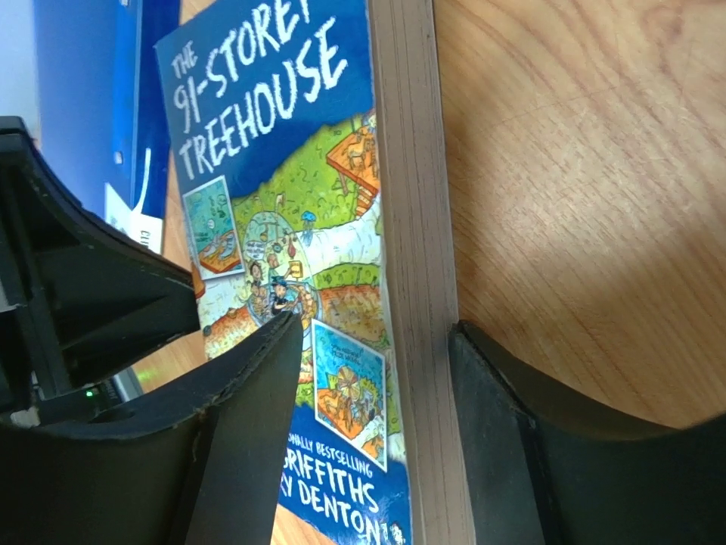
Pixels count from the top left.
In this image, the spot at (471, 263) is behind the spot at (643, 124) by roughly 4.0 cm.
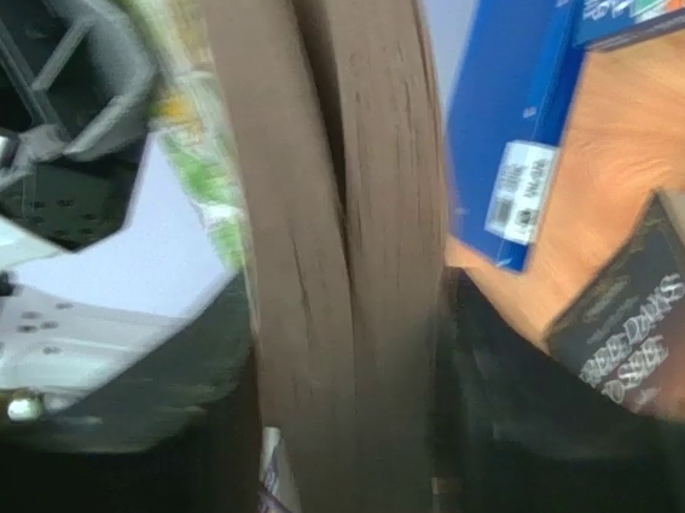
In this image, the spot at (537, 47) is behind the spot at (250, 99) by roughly 49.8 cm.
